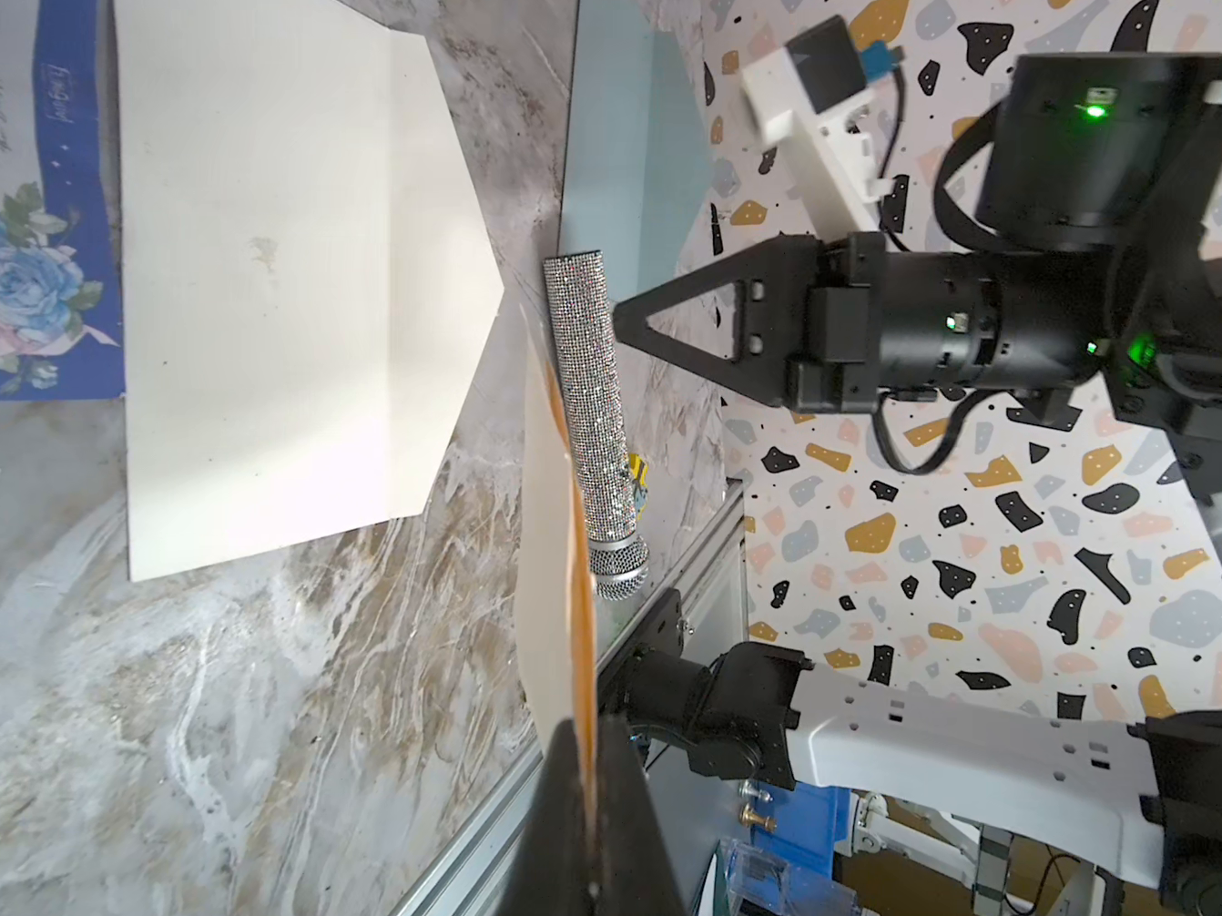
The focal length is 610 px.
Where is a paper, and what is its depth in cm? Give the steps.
Pixel: (312, 288)
Opposite edges: (123, 225), (479, 214)
Size in the image = sqrt((479 - 123)**2 + (225 - 214)**2) = 356 px
Real size ~ 16.7 cm
Distance = focal length * real size / size in the image = 610 * 16.7 / 356 = 28.6 cm
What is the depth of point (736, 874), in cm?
82.4
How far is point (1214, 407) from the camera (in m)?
0.217
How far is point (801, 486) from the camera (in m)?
0.728
